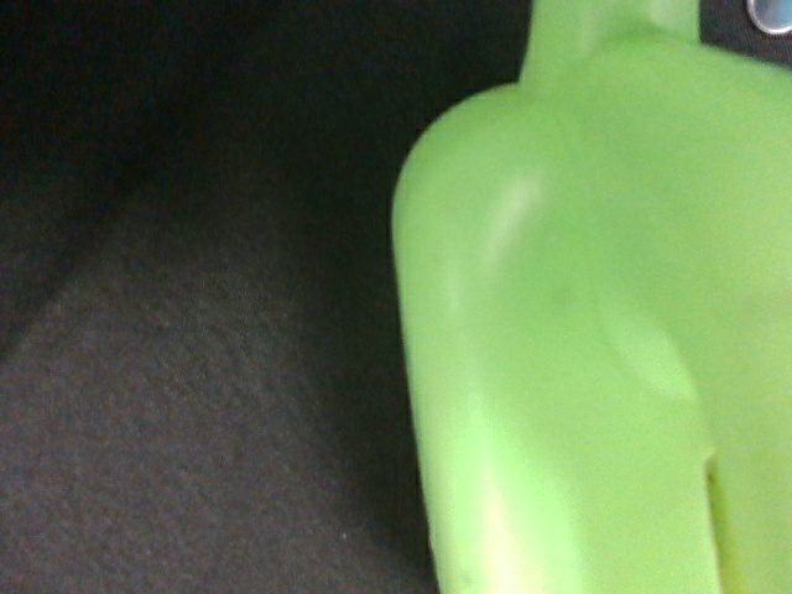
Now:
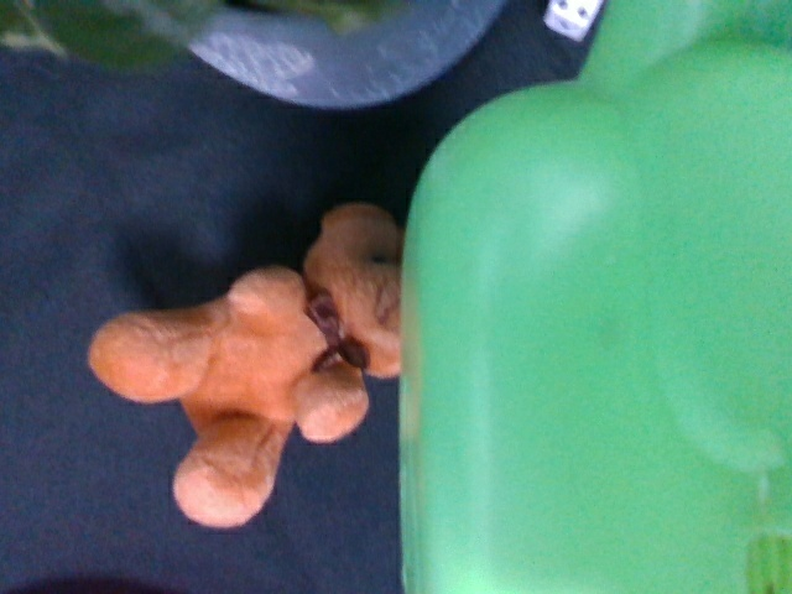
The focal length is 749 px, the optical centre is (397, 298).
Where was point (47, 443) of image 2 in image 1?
out of view
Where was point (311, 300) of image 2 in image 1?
out of view
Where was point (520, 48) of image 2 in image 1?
out of view
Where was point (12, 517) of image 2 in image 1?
out of view
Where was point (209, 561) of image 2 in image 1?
out of view
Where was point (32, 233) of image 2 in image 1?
out of view
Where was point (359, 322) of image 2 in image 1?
out of view
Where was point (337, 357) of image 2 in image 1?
out of view
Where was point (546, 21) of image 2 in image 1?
out of view
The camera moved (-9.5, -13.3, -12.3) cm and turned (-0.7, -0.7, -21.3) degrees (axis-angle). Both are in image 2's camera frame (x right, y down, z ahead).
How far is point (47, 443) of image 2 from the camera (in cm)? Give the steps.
In image 1: out of view, so can't triangulate
Depth by eye ≈ 29.7 cm
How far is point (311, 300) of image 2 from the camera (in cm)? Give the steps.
In image 1: out of view, so can't triangulate
Depth by eye ≈ 24.6 cm
